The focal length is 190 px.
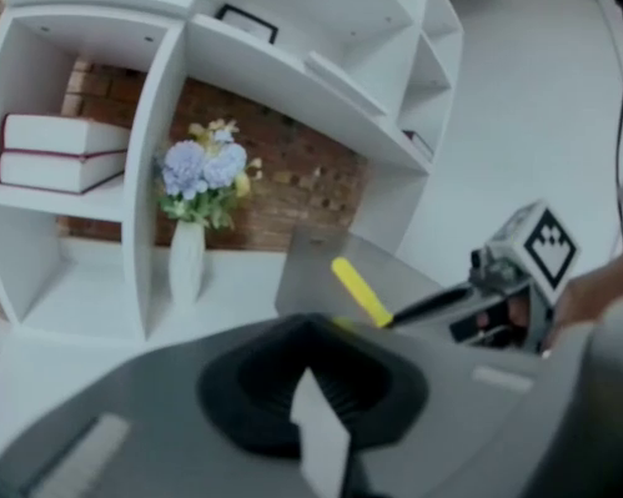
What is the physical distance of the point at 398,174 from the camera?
61.4 centimetres

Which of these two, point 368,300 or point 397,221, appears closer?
point 368,300

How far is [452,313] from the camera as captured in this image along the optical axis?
0.448 ft

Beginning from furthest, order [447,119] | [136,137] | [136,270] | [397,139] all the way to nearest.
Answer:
1. [447,119]
2. [397,139]
3. [136,270]
4. [136,137]

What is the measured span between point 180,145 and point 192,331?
0.35m

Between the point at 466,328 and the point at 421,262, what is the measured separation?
0.56 meters

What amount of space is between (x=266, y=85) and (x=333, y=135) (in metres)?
0.28

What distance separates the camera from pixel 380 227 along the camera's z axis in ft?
2.25

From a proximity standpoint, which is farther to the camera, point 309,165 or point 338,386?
point 309,165

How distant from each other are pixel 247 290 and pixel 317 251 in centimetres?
29.6

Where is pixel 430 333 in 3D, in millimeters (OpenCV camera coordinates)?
(103, 77, 147)

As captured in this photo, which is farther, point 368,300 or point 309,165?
point 309,165

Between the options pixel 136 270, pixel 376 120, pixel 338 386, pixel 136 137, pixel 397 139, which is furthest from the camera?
pixel 397 139

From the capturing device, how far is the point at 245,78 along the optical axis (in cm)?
25.0

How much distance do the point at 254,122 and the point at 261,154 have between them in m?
0.10

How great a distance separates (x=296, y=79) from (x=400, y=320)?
36.3 centimetres

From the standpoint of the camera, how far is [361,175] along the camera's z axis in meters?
0.77

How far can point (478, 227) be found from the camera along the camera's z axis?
497mm

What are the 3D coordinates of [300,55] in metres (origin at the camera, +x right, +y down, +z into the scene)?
(-0.026, -0.512, 0.346)

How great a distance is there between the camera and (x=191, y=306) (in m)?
0.40

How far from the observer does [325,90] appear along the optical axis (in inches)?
9.53

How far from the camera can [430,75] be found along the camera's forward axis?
398 millimetres

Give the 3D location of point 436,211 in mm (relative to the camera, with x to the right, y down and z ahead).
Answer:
(441, -121, 586)
